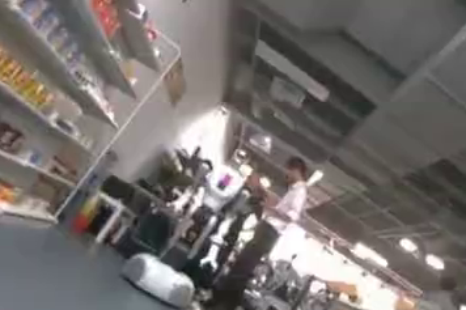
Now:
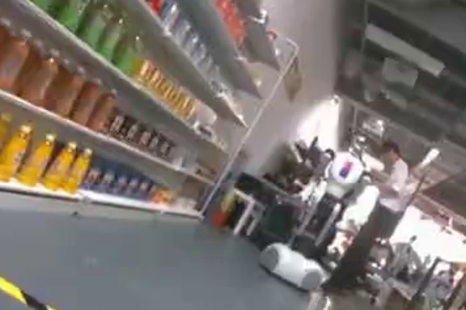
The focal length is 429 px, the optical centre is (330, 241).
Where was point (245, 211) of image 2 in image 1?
[111, 217]
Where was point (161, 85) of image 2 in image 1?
[5, 65]
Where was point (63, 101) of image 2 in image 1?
out of view
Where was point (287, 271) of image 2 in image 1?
[153, 284]
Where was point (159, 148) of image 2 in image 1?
out of view
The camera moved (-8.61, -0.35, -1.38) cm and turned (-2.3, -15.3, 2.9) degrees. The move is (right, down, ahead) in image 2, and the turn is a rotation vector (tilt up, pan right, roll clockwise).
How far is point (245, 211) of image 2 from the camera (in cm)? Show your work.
Match in image 1: (111, 217)
Lens distortion: small
Without the rotation = (111, 217) rotated by (2.3, 15.3, -2.9) degrees = (239, 210)
Shift in x = 239 - 245 = -6 px, too small to triangulate
Depth ≈ 541.9 cm
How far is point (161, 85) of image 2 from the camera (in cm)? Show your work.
Match in image 1: (5, 65)
Lens distortion: too large to triangulate
Depth ≈ 250.3 cm
